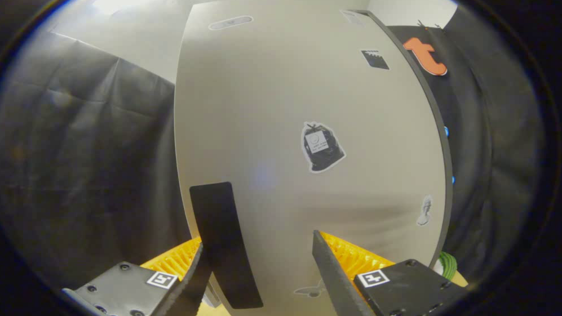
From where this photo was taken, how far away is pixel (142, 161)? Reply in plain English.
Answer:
Roughly 61.7 cm.
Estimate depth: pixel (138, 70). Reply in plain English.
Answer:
59.7 cm or so.
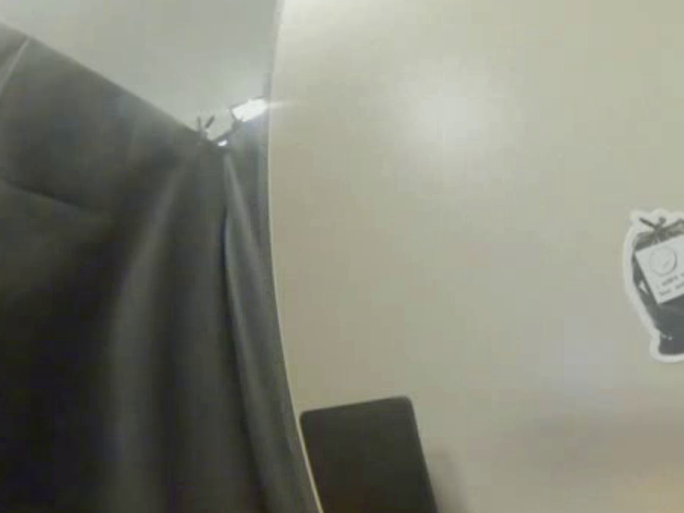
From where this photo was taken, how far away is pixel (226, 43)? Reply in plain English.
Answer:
Roughly 141.7 cm.
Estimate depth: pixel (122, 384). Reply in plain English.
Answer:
70.1 cm or so.
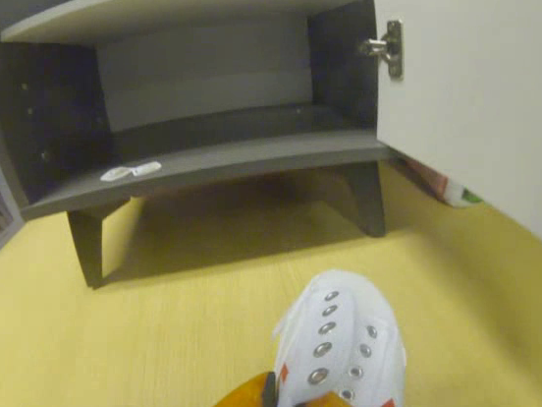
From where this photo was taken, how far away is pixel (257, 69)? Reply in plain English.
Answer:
Roughly 49.8 cm.
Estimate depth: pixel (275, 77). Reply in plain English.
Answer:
51.2 cm or so.
